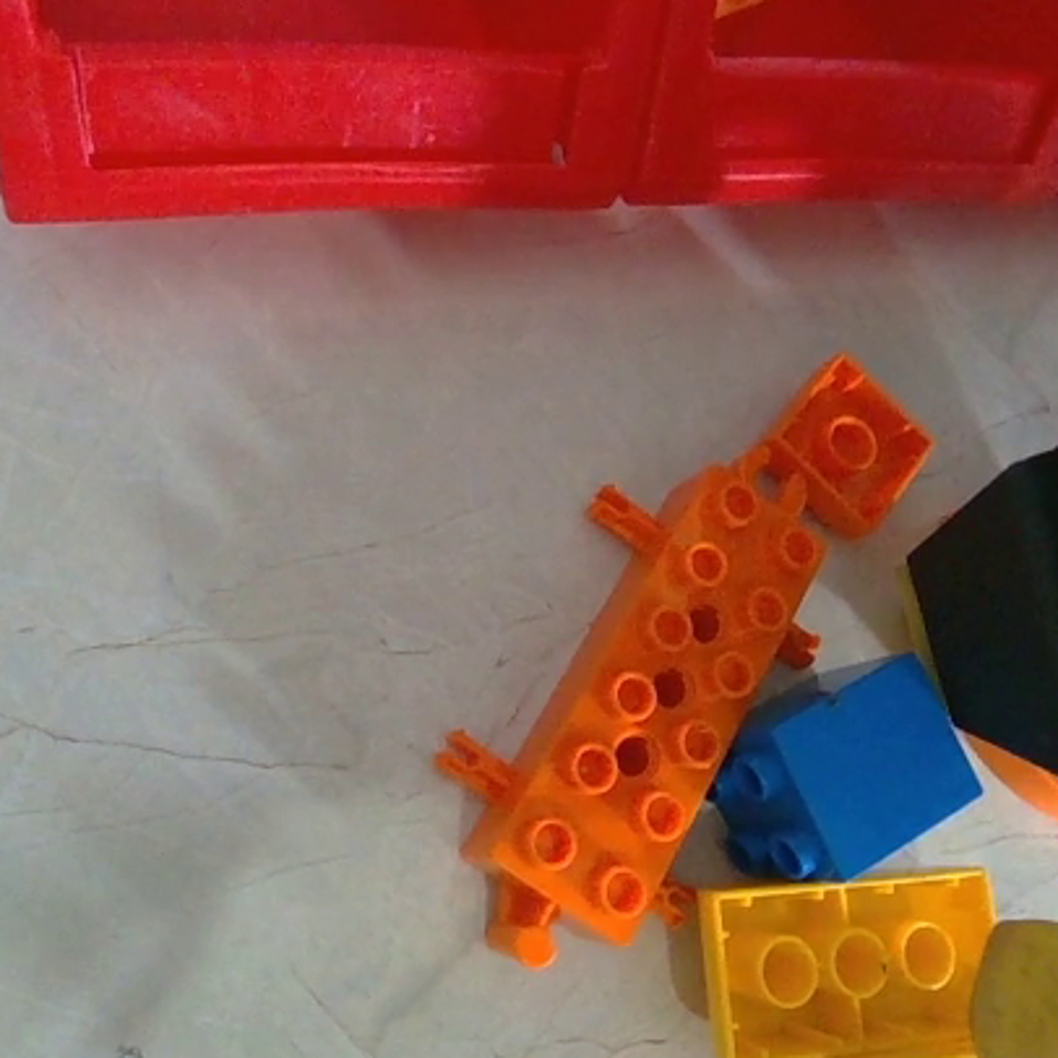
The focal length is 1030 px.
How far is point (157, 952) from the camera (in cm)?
18.1
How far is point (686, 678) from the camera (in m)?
0.202
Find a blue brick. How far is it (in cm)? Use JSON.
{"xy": [845, 767], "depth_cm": 19.3}
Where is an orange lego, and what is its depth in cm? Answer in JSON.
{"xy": [845, 436], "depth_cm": 23.8}
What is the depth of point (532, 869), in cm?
18.4
